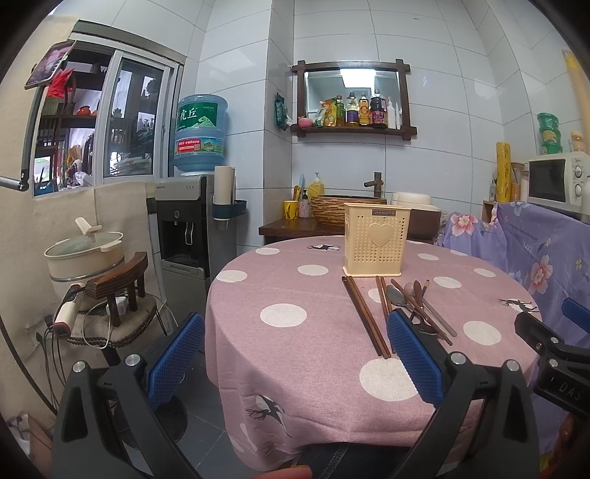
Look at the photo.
I'd like the distance from the camera to pixel column 309, row 108.
(A) 1.29 m
(B) 0.79 m
A
Guess how far pixel column 346, row 137 is from the lens.
(A) 4.24 m
(B) 2.31 m
(C) 1.26 m
(D) 7.79 m
C
In this picture, how far from the camera is pixel column 380, row 282?
(A) 0.44 m
(B) 0.83 m
A
